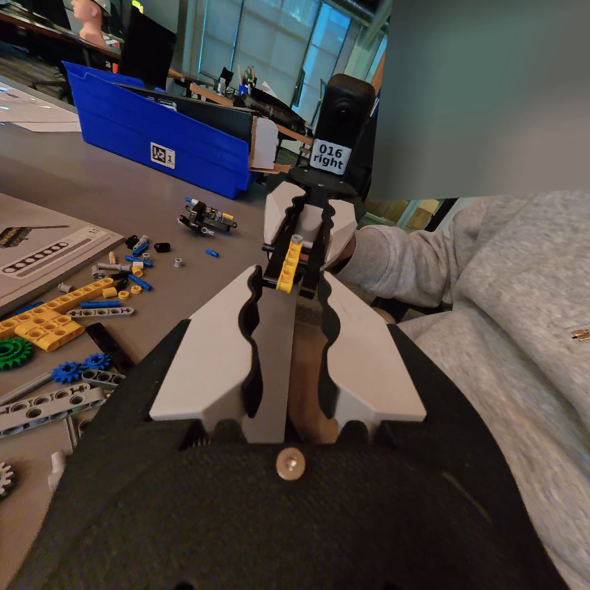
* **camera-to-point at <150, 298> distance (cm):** 21.8
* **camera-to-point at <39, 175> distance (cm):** 29.9
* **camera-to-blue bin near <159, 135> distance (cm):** 40.9
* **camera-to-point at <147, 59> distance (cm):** 179.8
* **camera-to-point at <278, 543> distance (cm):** 4.1
